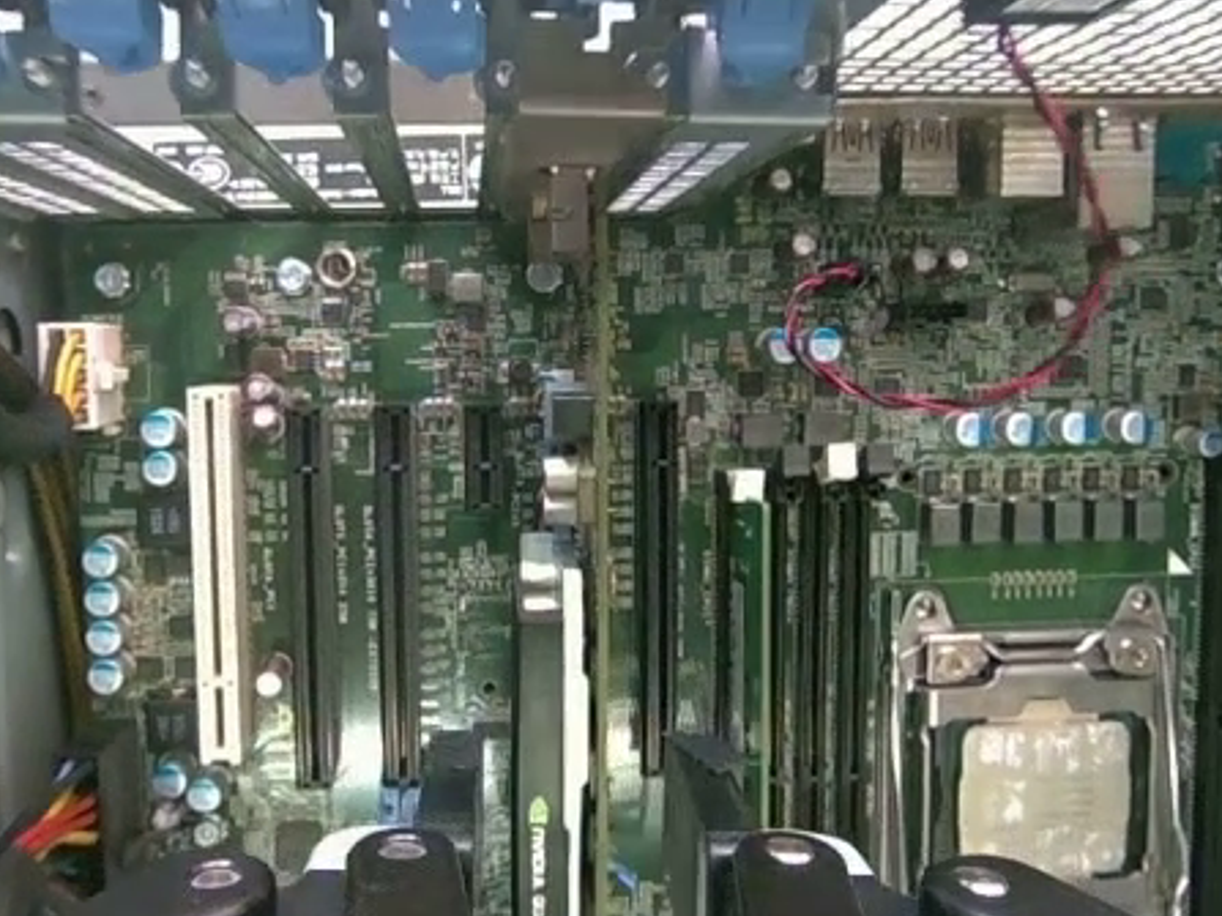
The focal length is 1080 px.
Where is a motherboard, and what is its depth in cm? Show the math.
Position in the image: (496, 545)
Endpoints: (88, 637), (1204, 565)
Span in the image = √((1204 − 88)² + (637 − 565)²) = 1118 px
Real span ≈ 27.3 cm
Distance = focal length × real span ÷ span in the image = 1080 × 27.3 ÷ 1118 = 26.4 cm
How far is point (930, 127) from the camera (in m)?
0.240
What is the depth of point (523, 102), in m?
0.142
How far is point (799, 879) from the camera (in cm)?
10.2
